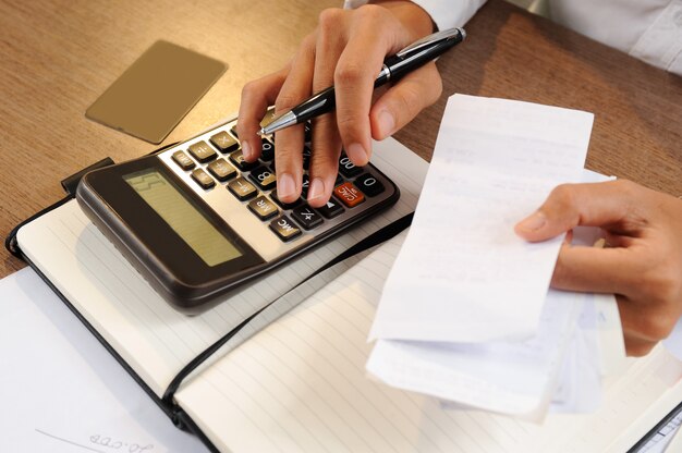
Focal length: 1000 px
Prompt: distance from camera to the calculator seen at (218, 213)?
Response: 521mm

Prompt: which is deeper the pen seen at (387, 74) or the paper slip seen at (479, 223)
Response: the pen

Prompt: what depth is the spot at (656, 380) at
Response: 498mm

